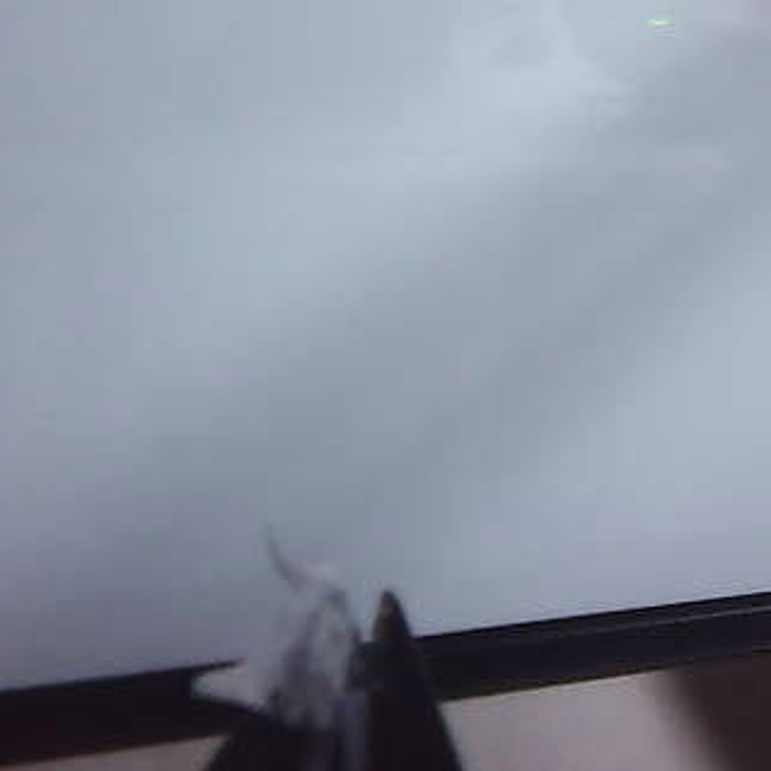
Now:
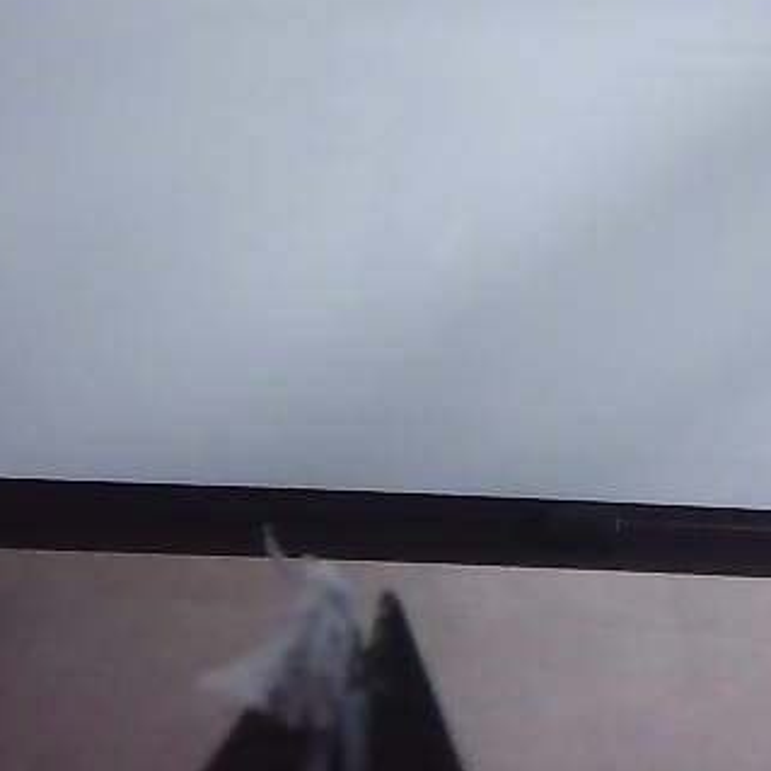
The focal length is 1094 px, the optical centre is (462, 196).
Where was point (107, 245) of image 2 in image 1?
out of view
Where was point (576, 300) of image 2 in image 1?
[189, 477]
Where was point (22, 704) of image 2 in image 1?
out of view
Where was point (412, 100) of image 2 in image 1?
out of view
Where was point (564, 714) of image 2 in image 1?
out of view
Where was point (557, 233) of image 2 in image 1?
[161, 416]
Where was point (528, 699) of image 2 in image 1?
out of view
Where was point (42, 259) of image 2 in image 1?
out of view
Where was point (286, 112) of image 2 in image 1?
out of view
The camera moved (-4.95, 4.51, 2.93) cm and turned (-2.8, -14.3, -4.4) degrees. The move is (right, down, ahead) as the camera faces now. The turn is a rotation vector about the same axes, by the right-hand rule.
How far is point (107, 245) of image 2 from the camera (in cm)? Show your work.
In image 1: out of view, so can't triangulate
Depth by eye ~ 41.7 cm
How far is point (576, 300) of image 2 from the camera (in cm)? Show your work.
In image 1: (189, 477)
Lens distortion: small
Without the rotation = (189, 477) rotated by (2.8, 14.3, 4.4) degrees = (451, 402)
Shift in x = 451 - 576 = -125 px
Pixels from centre = 451 - 462 = -11 px
Depth = (focal length * move right - pixels from centre * move ahead) / shift = (1094 * (-4.95) - (-11) * 2.93) / (-125) = (-5415.3 - (-32.23)) / (-125) = -5383.07 / (-125) = 43.1 cm
